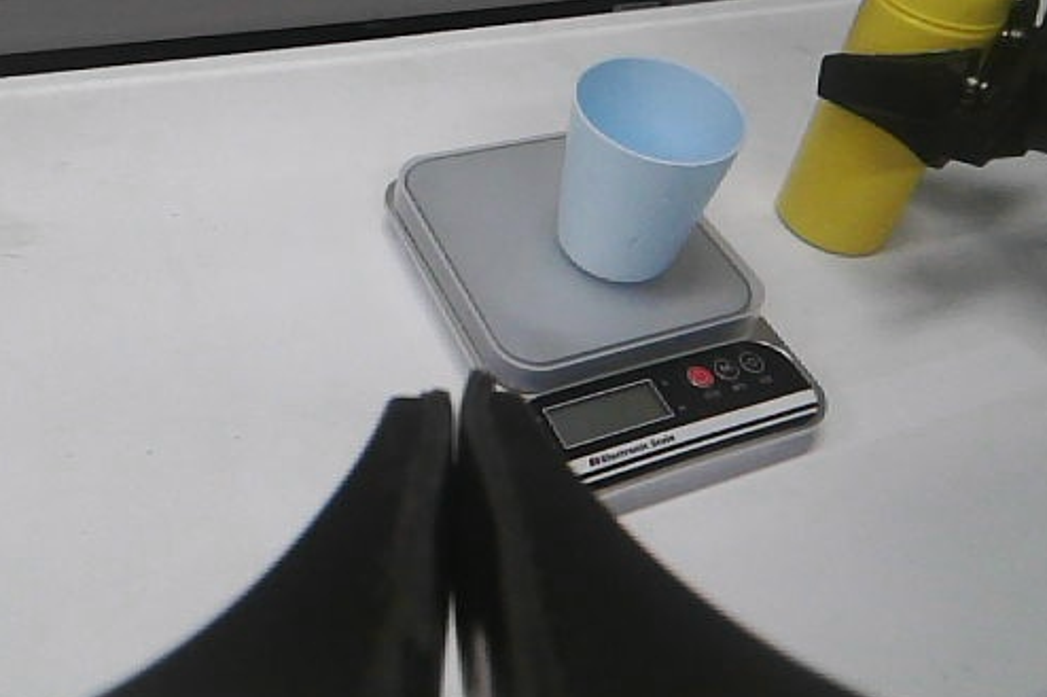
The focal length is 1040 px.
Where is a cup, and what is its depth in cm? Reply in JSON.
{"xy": [655, 130], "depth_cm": 47.9}
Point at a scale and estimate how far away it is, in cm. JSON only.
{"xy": [666, 390], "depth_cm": 45.6}
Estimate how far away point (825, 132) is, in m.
0.545
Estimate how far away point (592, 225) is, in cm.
45.8
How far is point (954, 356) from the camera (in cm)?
52.8
